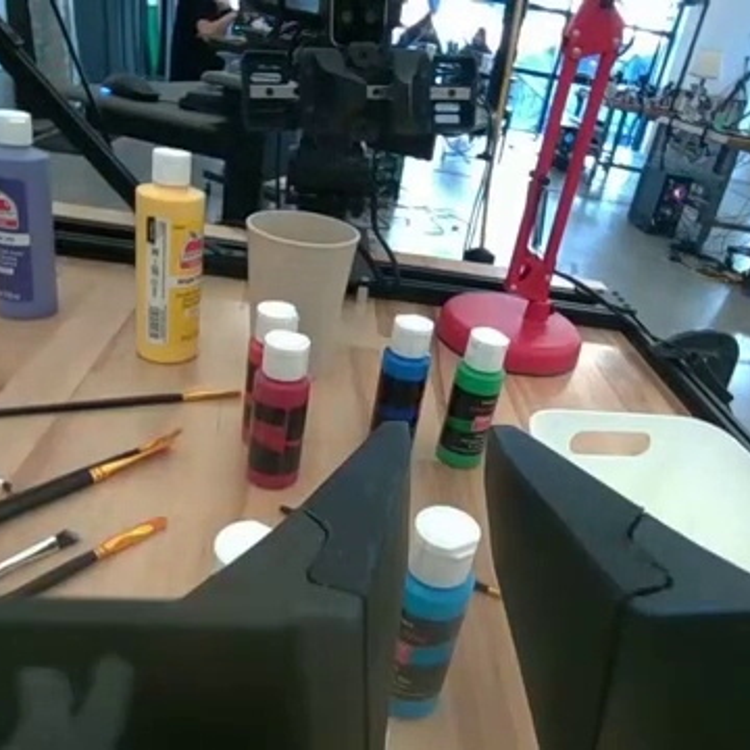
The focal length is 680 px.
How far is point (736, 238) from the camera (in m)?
4.840
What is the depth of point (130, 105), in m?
1.211
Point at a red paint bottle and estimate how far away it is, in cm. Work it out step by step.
Position in the image: (282, 386)
Edges: (253, 408), (305, 412)
Span in the image = sqrt((305 - 253)^2 + (412 - 408)^2) = 52 px
Actual span: about 3.1 cm
Depth = focal length * actual span / span in the image = 680 * 3.1 / 52 = 40.5 cm
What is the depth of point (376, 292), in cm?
75.4
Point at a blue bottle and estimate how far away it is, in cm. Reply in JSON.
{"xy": [438, 582], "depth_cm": 26.8}
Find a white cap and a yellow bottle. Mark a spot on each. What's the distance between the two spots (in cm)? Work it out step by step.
White cap: pixel (448, 532), depth: about 26.7 cm
Yellow bottle: pixel (171, 201), depth: about 48.1 cm
Offset across the image: about 26.0 cm
Depth offset = 48.1 - 26.7 = 21.4 cm
Straight-line distance = sqrt(offset across the image^2 + depth offset^2) = sqrt(26.0^2 + 21.4^2) = 33.7 cm
